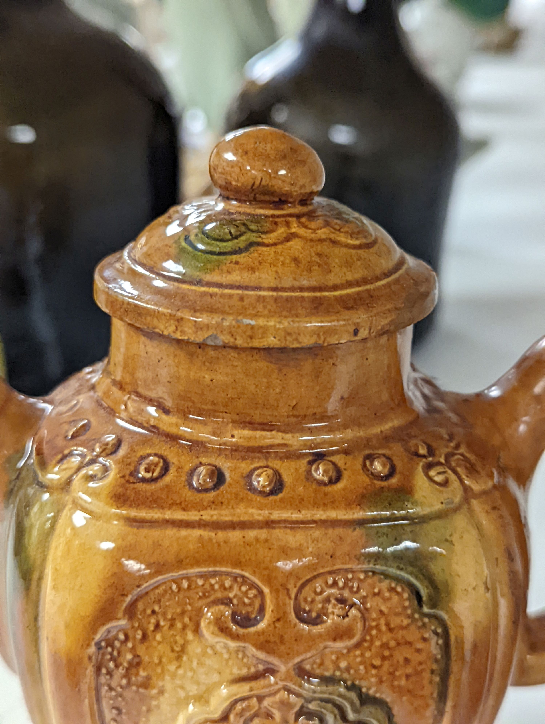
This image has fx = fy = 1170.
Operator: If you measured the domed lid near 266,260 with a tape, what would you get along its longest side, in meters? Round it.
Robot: 0.06 meters, roughly.
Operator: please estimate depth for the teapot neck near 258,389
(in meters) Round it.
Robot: The depth is 0.22 meters.
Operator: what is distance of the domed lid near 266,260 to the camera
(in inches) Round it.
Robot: 9 inches or so.
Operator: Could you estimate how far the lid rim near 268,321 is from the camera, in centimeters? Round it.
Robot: About 22 centimeters from the camera.
